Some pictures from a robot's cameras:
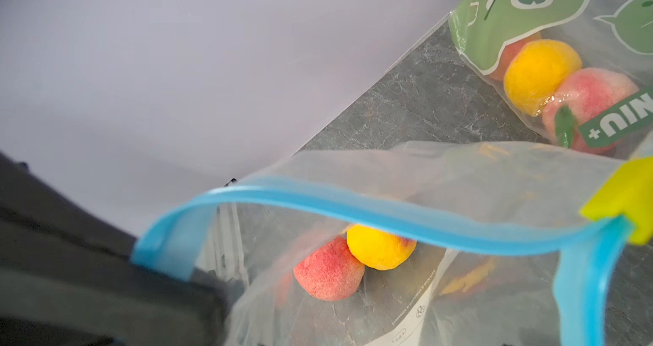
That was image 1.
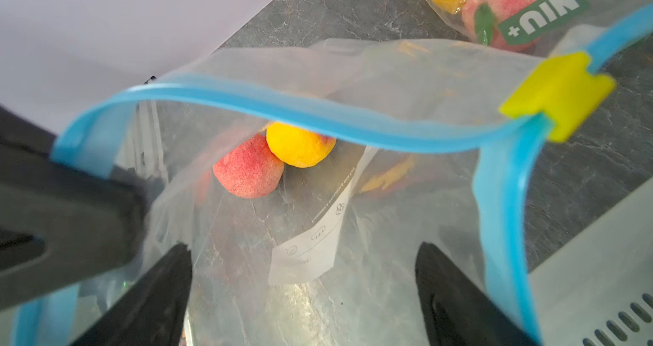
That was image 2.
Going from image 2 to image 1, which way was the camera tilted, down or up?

up

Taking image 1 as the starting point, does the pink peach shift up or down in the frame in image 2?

up

